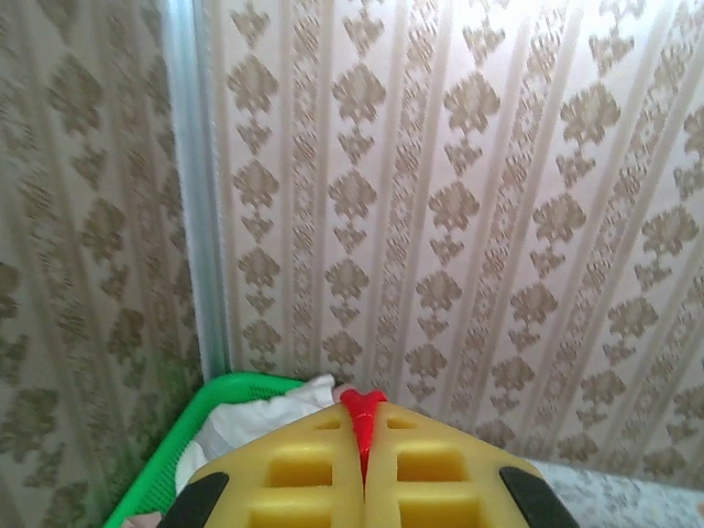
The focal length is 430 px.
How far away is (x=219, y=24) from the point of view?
532mm

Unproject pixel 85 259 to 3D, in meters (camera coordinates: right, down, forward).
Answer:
(-0.279, -0.006, 0.438)

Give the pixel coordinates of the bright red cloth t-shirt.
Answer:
(362, 409)

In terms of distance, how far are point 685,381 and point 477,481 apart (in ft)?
2.561

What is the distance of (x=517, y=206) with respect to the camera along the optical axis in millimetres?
577

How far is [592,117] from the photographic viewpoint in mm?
514

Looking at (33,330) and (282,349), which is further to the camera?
(282,349)

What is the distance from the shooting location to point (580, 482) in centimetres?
70.4

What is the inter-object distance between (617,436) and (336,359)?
49.3 cm

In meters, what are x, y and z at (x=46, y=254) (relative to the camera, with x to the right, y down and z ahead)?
(-0.284, -0.009, 0.389)

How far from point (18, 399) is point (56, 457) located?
93 millimetres

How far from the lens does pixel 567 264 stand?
0.601 meters

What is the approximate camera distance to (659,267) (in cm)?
58.2

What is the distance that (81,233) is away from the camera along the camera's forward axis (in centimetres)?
42.9

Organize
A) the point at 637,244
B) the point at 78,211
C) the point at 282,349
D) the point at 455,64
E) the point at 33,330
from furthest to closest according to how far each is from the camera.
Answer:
the point at 282,349 > the point at 637,244 > the point at 455,64 > the point at 78,211 > the point at 33,330

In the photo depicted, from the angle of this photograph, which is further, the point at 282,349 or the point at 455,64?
the point at 282,349

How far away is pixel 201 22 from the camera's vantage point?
0.534 m

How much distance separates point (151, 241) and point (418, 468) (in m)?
0.551
